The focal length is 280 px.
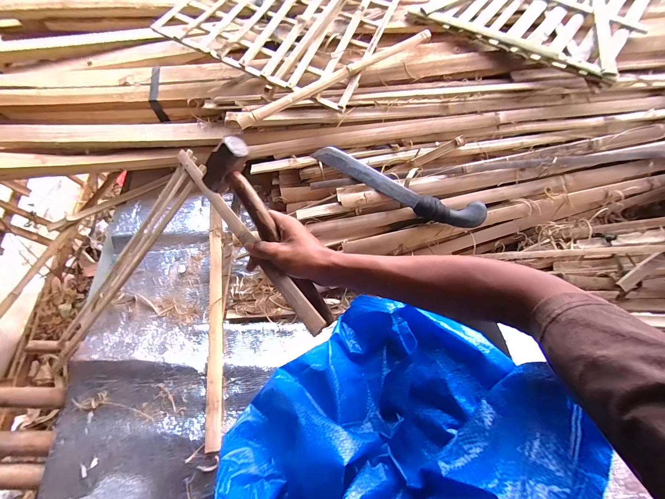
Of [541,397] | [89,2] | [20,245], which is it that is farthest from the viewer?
[20,245]

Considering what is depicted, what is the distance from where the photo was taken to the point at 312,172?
0.652 m

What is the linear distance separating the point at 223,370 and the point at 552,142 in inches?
34.60

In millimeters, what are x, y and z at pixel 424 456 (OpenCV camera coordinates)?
(118, 266, 364)

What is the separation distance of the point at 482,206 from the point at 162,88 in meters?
0.804

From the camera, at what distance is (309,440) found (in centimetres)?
34.1

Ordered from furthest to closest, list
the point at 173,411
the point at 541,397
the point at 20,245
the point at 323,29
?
the point at 20,245, the point at 323,29, the point at 173,411, the point at 541,397

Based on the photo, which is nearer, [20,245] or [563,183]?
[563,183]

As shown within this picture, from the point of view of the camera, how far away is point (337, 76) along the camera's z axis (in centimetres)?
62.8

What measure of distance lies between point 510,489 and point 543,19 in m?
0.931

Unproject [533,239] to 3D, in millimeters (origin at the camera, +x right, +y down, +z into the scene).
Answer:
(439, -21, 618)

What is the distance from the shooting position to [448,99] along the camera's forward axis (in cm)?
67.3

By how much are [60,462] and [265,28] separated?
1002 mm

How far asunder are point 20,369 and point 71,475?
83.8 centimetres

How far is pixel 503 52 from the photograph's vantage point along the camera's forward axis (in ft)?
2.143

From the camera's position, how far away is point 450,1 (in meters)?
0.734

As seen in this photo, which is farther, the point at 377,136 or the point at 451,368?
the point at 377,136

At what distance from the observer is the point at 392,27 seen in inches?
30.11

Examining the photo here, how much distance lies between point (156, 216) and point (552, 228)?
32.71 inches

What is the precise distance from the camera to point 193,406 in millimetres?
547

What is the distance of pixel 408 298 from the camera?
0.344m

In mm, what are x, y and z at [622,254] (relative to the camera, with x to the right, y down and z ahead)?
(597, 10, 583)

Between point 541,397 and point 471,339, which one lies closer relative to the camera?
point 541,397
